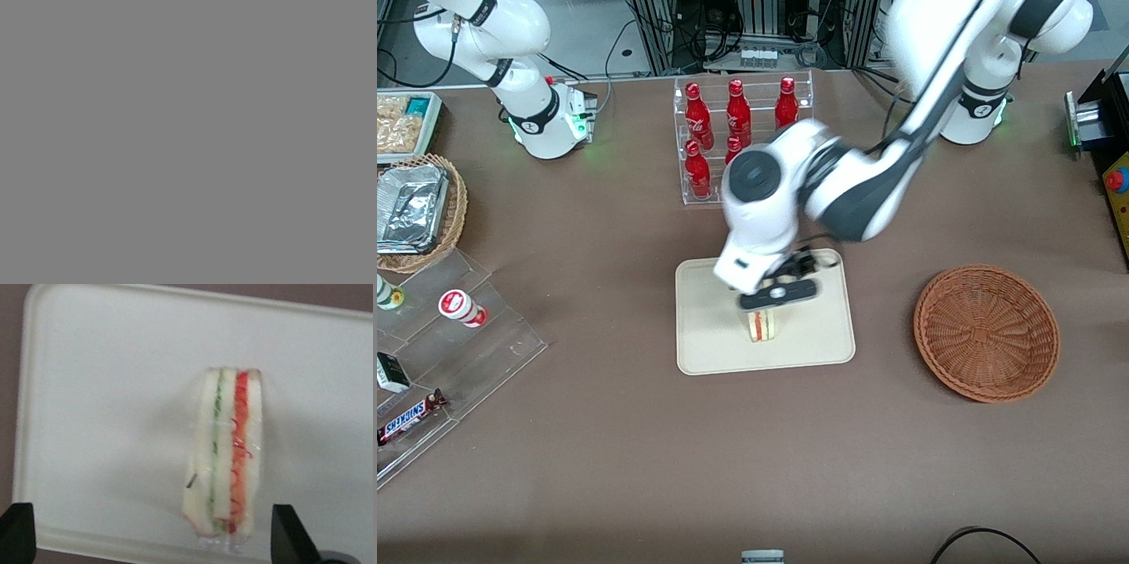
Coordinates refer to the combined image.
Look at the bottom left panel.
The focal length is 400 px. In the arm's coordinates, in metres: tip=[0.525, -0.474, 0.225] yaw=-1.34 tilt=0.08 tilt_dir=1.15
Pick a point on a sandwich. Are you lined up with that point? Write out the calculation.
Sandwich: pixel (226, 450)
Spot straight below the gripper: (187, 410)
Gap right in the image ≈ 0.034 m
Gap up in the image ≈ -0.021 m
Image right, in the arm's axes = (cos(yaw), sin(yaw)) = (cos(-1.34), sin(-1.34)) = (0.229, -0.973)
Image up, in the arm's axes = (-sin(yaw), cos(yaw)) = (0.973, 0.229)
Move = gap right × image right + gap up × image up = 0.034 × (0.229, -0.973) + (-0.021) × (0.973, 0.229) = (-0.013, -0.038) m
New position = tip + move = (0.525, -0.474) + (-0.013, -0.038) = (0.512, -0.512) m
Distance to move = √((-0.013)² + (-0.038)²) = 0.040 m
Lined up (within 0.02 m)? 0.040 ≥ 0.02, so no
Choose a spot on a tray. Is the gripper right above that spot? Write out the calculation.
Tray: pixel (90, 386)
Spot straight below the gripper: (187, 410)
Gap right in the image ≈ -0.089 m
Gap up in the image ≈ 0.024 m
Image right, in the arm's axes = (cos(yaw), sin(yaw)) = (cos(-1.34), sin(-1.34)) = (0.229, -0.973)
Image up, in the arm's axes = (-sin(yaw), cos(yaw)) = (0.973, 0.229)
Move = gap right × image right + gap up × image up = -0.089 × (0.229, -0.973) + 0.024 × (0.973, 0.229) = (0.003, 0.092) m
New position = tip + move = (0.525, -0.474) + (0.003, 0.092) = (0.528, -0.382) m
Distance to move = √(0.003² + 0.092²) = 0.092 m
Lined up (within 0.02 m)? 0.092 ≥ 0.02, so no
